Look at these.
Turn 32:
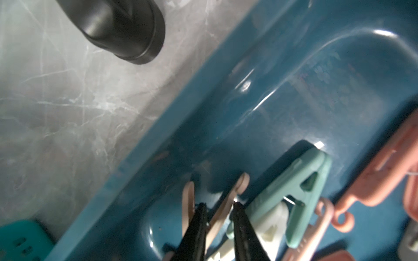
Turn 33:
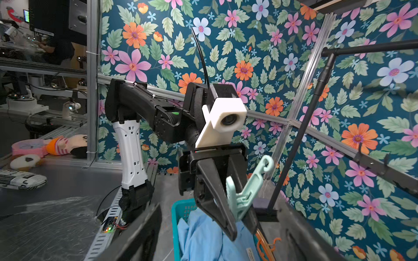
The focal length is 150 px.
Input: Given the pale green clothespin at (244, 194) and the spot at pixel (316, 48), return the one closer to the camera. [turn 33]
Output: The pale green clothespin at (244, 194).
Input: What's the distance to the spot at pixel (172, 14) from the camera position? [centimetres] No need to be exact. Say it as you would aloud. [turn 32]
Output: Nine centimetres.
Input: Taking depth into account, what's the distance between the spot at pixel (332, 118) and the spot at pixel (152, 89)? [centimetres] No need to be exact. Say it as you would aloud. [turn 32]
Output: Twelve centimetres.
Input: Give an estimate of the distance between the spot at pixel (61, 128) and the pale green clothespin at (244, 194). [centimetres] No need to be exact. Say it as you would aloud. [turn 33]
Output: One hundred twenty-five centimetres.
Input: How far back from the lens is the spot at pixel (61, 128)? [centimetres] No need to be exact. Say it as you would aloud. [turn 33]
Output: Ninety-one centimetres.
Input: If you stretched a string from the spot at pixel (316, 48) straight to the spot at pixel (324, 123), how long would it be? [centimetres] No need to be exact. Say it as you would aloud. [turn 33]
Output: Thirty-eight centimetres.
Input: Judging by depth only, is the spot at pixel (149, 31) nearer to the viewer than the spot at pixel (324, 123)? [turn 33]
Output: Yes.
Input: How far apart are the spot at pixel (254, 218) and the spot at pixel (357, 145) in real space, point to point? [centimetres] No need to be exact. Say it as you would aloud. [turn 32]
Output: Seven centimetres.
